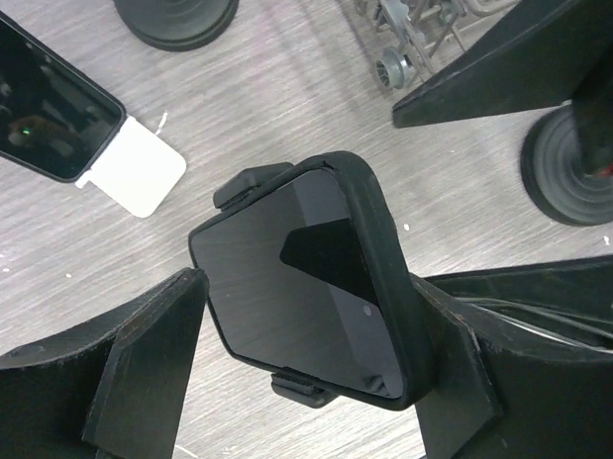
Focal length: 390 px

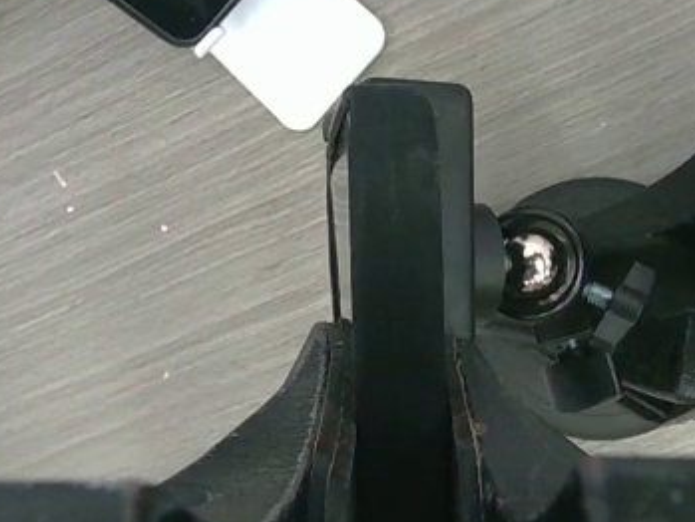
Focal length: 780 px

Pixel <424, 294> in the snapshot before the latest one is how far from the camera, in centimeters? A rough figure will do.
12 cm
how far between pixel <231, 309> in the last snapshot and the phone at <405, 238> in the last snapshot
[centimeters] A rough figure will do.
29 cm
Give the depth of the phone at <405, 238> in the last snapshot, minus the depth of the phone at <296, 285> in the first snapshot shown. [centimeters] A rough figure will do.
-3 cm
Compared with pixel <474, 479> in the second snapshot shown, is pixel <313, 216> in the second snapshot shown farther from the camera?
yes
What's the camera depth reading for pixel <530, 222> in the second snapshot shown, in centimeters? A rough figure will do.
25 cm
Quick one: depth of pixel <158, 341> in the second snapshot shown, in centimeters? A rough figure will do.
40 cm
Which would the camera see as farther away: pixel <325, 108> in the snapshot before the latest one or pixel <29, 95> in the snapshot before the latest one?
pixel <325, 108> in the snapshot before the latest one
